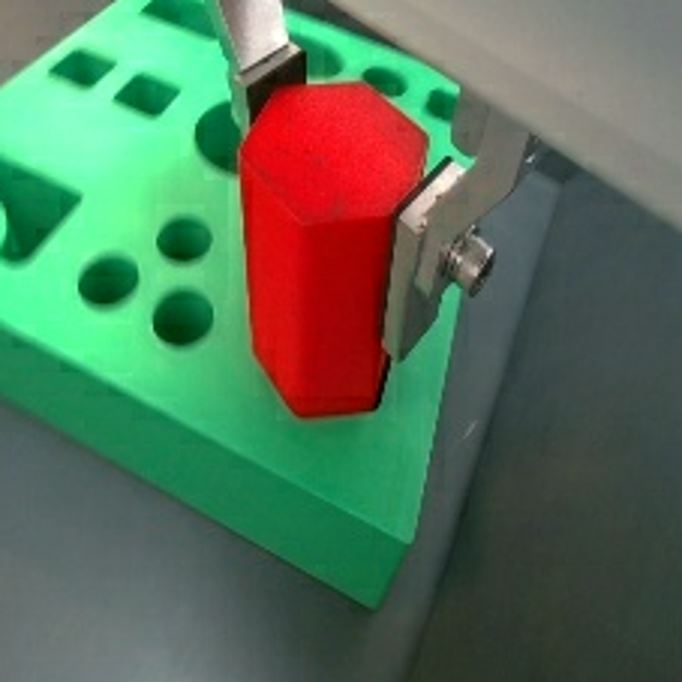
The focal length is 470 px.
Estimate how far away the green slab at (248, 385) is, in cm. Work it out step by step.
True span ≈ 23.9 cm
Endpoints: (1, 92), (398, 563)
Span in the image = √((398 - 1)² + (563 - 92)²) = 616 px
Distance from the camera = focal length · true span / span in the image = 470 · 23.9 / 616 = 18.2 cm
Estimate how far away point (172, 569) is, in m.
0.175
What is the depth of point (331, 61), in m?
0.282
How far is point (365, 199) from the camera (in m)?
0.114
